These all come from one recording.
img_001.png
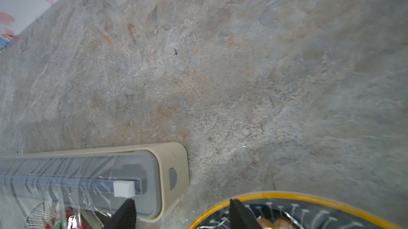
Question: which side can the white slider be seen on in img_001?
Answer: Left

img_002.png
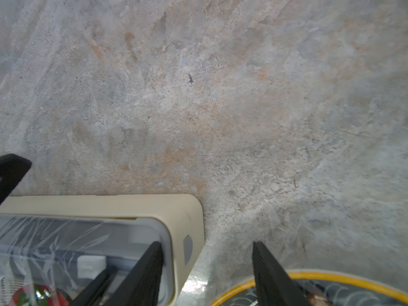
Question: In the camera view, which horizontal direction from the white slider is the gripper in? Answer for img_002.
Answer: Right

